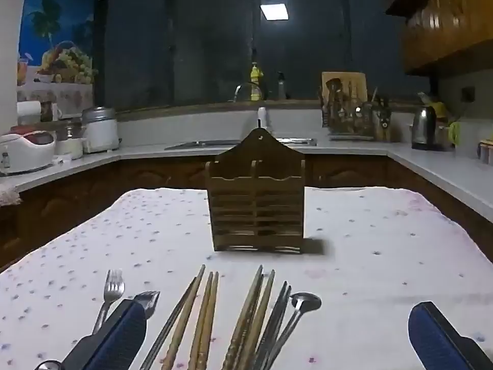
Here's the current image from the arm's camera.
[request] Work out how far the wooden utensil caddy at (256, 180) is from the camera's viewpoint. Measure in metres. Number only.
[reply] 0.460
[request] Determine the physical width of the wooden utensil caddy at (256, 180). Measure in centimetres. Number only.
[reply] 14.6
